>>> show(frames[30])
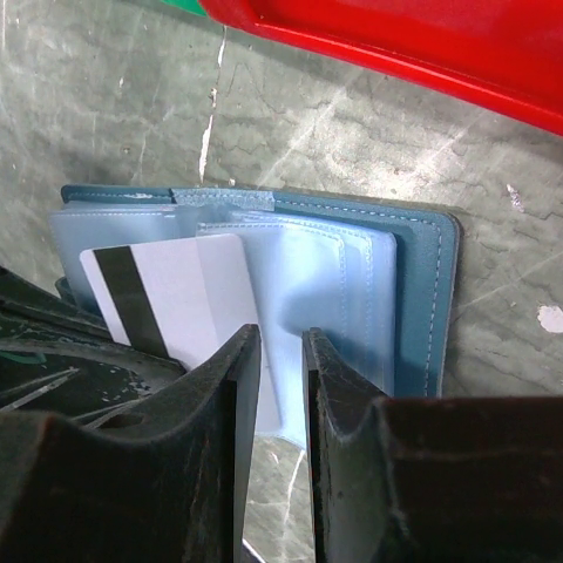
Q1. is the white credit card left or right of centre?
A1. left

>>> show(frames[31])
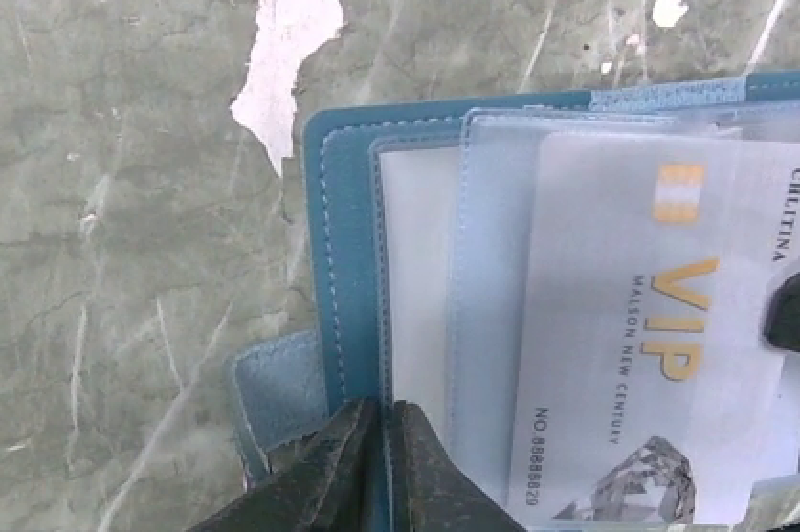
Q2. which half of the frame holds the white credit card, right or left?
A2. right

